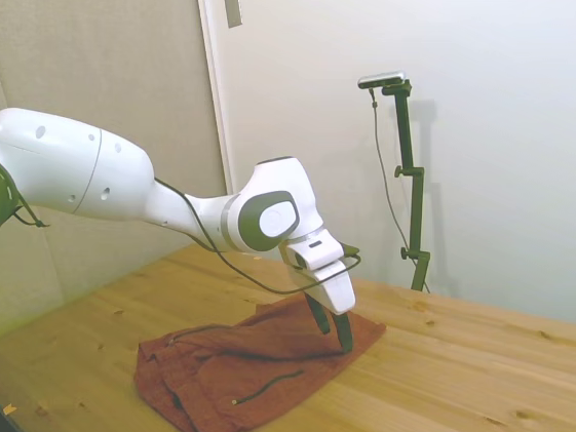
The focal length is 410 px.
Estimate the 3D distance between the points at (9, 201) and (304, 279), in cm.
48.3
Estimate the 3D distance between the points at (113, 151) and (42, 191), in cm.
8.5
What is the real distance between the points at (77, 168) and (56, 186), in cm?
2.8
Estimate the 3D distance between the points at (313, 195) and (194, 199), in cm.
19.6
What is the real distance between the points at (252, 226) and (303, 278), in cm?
20.0
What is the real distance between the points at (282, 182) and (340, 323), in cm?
25.2
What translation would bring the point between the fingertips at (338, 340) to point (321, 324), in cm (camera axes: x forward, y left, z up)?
3.4, 2.4, 1.7
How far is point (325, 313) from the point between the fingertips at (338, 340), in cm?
5.4
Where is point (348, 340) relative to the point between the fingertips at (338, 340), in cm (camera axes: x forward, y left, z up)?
-5.3, -0.6, 1.8
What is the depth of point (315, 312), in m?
0.759
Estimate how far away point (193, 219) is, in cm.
65.7
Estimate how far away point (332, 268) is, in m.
0.619
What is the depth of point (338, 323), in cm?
66.2
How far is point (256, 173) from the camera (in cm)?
64.1
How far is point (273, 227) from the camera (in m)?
0.592
